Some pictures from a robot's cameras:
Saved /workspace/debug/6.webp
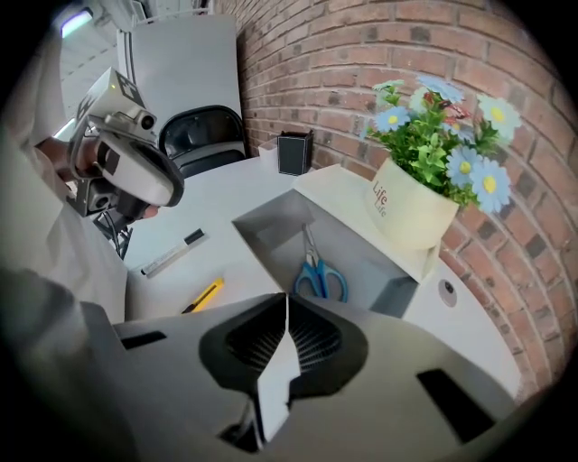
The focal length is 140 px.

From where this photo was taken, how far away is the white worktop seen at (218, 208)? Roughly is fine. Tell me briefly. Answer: That's 12 in.
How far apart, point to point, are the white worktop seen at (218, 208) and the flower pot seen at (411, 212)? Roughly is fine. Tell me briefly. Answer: I get 14 in.
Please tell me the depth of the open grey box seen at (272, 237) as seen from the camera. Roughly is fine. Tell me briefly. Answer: Depth: 9 in.
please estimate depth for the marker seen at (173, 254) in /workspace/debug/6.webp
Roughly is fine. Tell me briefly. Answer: 8 in from the camera.
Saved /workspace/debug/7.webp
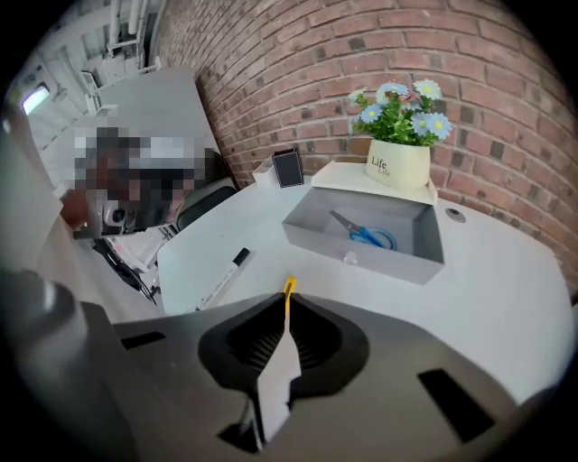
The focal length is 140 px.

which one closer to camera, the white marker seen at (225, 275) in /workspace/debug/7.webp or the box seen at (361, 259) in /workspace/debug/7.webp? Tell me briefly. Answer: The closer one is the box.
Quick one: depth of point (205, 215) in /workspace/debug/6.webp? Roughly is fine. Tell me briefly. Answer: Roughly 11 in from the viewpoint.
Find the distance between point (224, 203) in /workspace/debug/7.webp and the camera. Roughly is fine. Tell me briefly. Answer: Point (224, 203) in /workspace/debug/7.webp sits about 20 in away.
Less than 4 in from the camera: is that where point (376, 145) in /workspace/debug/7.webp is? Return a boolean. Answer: false
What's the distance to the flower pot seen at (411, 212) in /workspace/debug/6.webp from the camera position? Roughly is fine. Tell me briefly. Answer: That's 5 in.
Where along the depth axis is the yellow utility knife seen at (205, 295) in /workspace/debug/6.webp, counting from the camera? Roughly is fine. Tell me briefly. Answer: That's 7 in.
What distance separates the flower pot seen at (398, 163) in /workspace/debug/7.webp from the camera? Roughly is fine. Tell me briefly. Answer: It's 7 in away.
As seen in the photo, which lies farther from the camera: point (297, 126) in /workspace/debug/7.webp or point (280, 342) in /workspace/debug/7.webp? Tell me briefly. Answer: Point (297, 126) in /workspace/debug/7.webp, by depth.
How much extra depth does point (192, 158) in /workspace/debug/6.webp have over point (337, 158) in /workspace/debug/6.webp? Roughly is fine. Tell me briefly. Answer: My estimate is 8 in.
